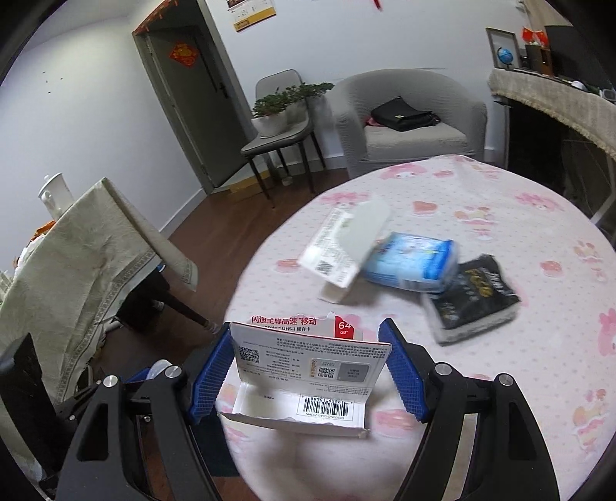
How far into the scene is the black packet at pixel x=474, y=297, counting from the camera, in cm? 13.1
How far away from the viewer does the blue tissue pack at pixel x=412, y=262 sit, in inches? 6.4
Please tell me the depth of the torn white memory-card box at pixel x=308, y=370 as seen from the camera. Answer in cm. 10.5
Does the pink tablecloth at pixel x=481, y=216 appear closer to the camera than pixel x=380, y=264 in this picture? no
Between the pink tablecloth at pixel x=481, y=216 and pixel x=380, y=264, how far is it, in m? 0.157
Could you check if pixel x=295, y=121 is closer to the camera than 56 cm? no
